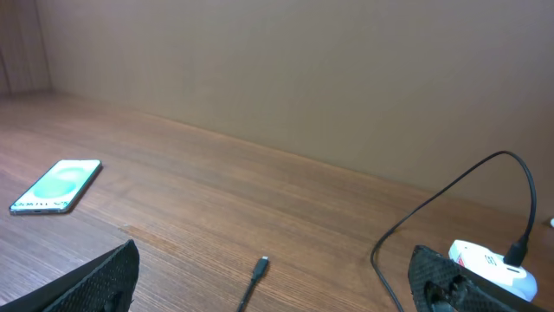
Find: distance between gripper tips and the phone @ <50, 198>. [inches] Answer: 17.0 inches.
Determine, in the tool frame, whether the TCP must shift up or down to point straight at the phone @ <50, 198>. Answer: Down.
